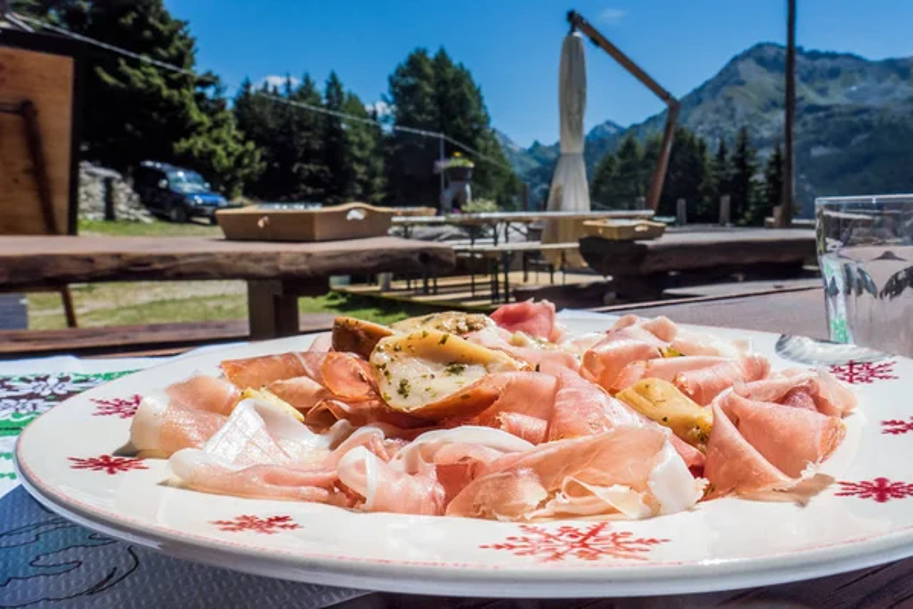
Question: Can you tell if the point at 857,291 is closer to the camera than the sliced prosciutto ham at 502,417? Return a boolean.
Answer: False

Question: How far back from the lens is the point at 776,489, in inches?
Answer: 13.0

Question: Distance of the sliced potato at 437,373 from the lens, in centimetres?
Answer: 34.9

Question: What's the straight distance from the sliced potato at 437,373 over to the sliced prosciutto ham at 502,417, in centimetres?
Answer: 2.4

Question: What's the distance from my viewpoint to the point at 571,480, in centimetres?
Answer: 33.2

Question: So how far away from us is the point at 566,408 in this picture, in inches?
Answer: 13.6

